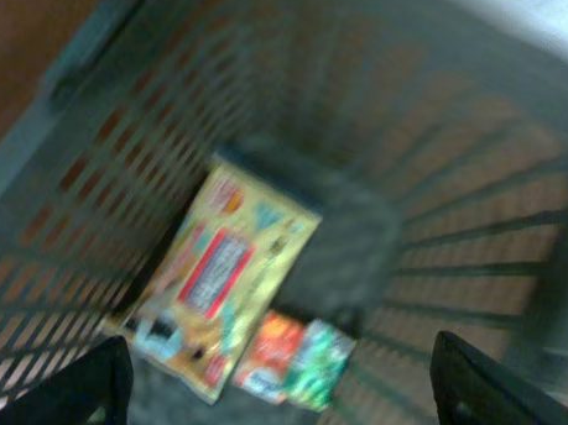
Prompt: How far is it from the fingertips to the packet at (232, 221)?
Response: 10.8 in

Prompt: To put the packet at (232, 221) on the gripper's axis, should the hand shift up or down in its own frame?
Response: down

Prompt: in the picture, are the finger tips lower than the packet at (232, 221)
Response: yes

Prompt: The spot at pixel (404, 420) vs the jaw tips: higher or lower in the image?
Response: lower

